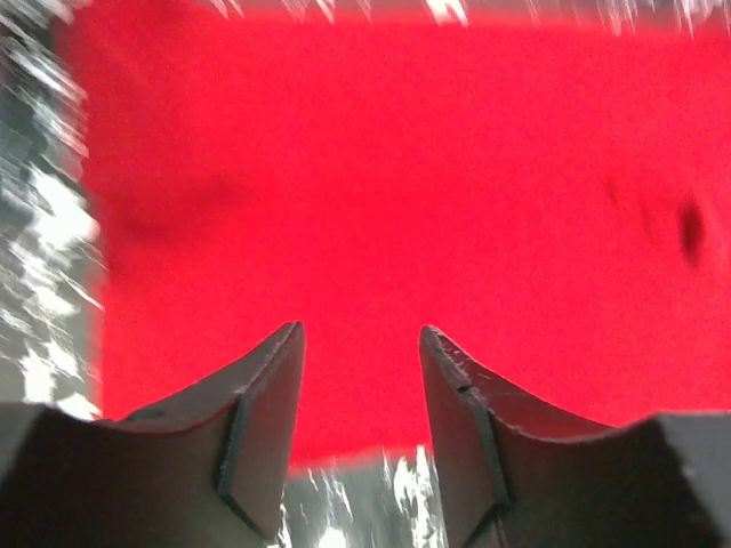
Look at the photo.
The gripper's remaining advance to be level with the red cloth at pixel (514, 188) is 19.9 cm.
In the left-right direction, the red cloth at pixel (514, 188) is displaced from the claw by 11.7 cm right.
